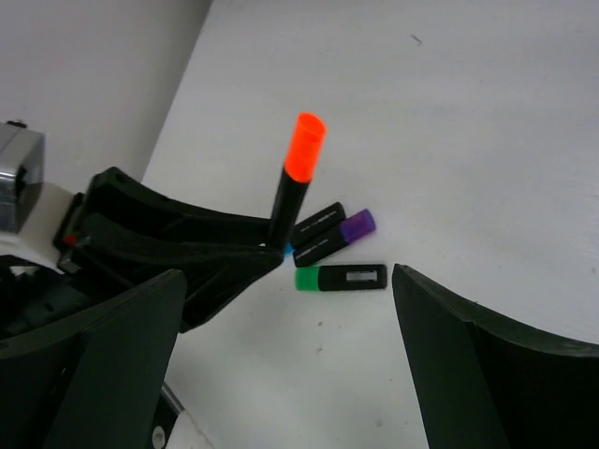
Q1. From the wrist camera, does the blue-ended marker near <314, 222> show up left or right of the gripper?
A1. right

Q2. From the wrist camera, does the purple-capped marker near <342, 233> show up left or right of the gripper?
A2. right

Q3. From the wrist camera, does the green-capped marker near <341, 277> show up left or right of the gripper?
A3. right

Q4. Is the blue-ended marker near <314, 222> still farther away than 31 centimetres along the line the tool tip is pointing? (yes/no)
A4. no

